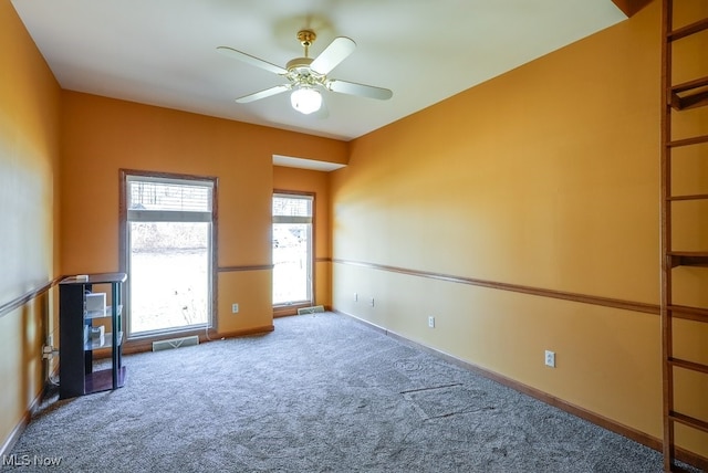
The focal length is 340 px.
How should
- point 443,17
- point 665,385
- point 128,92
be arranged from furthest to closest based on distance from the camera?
point 128,92
point 443,17
point 665,385

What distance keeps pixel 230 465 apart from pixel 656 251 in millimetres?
2896

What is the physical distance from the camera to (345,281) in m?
5.48

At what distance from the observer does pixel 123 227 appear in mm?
3812

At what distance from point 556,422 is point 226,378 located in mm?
2713

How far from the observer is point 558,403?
8.66 ft

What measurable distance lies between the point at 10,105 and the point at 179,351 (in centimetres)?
274

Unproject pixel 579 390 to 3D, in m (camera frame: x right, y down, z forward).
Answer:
(1.66, 1.14, 2.54)

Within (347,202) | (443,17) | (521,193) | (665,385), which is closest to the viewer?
(665,385)

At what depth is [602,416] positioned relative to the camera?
2.40 meters

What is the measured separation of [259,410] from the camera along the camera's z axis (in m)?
2.60

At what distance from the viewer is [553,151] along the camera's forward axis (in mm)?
2717

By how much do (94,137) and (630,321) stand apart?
5.04m

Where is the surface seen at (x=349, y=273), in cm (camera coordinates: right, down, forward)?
(-8, 58, 539)

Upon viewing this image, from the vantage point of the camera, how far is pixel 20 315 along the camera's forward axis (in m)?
2.34

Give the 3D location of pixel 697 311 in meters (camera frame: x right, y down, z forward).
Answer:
(1.84, 0.40, 1.85)

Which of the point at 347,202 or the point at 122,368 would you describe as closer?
the point at 122,368

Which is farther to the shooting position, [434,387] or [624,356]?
[434,387]

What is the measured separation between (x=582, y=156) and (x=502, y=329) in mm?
1569

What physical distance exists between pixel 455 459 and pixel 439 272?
1971 millimetres

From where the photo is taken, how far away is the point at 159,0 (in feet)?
7.00

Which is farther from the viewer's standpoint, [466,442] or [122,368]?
[122,368]

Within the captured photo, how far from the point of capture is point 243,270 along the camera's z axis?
4523mm
